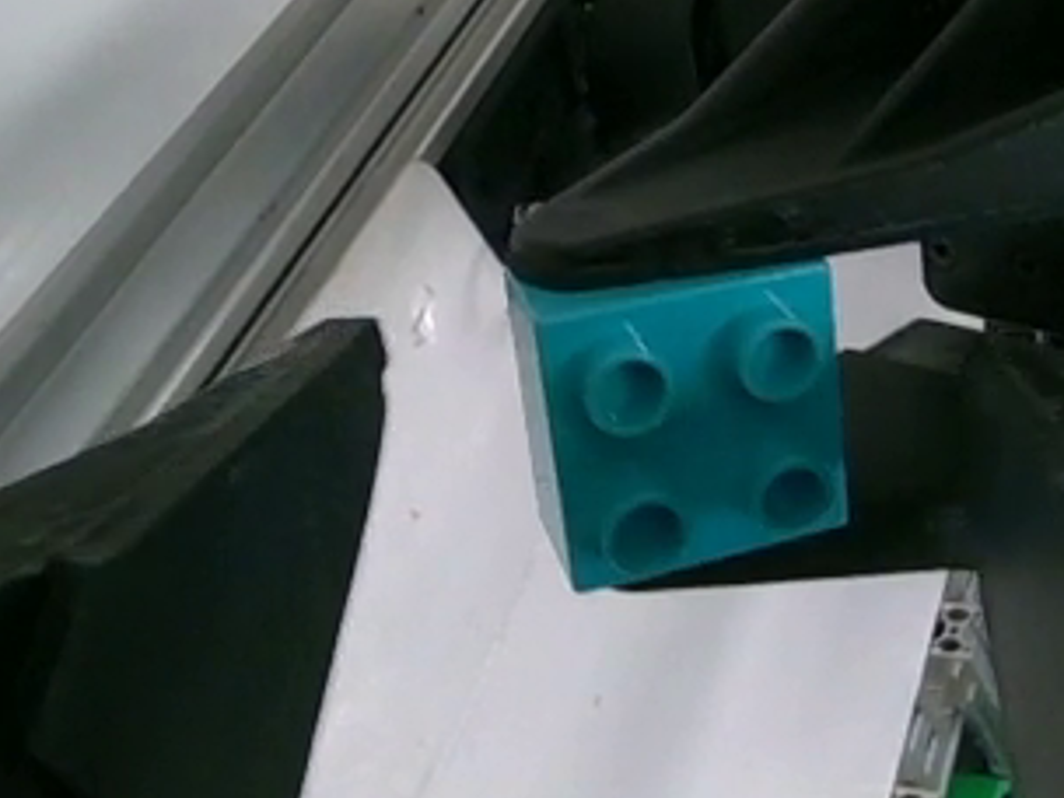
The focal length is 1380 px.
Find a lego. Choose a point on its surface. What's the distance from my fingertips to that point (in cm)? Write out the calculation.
Where the fingertips would meet: pixel (661, 359), depth ≈ 14.9 cm
Lego: pixel (684, 400), depth ≈ 14.3 cm
Ahead = object depth − fingertip depth = 14.3 − 14.9 = -0.6 cm
Right of the fingertips ≈ 0.3 cm
Down from the fingertips ≈ 0.4 cm
Straight-line distance = √(ahead² + right² + down²) = √((-0.6)² + 0.3² + 0.4²) = 0.8 cm
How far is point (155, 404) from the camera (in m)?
0.384
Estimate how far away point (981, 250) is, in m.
0.205
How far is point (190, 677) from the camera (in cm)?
9.7
